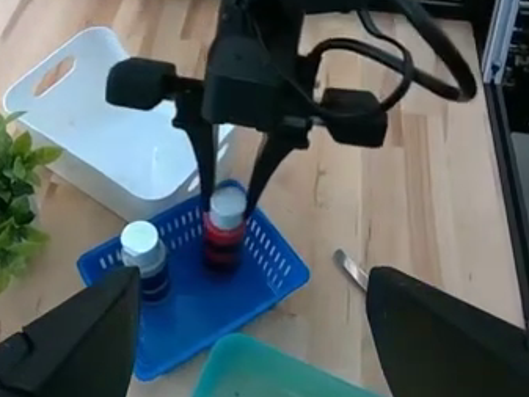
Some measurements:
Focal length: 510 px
[INFO] gap fingertips the white cap near (228, 203): 0.267 m
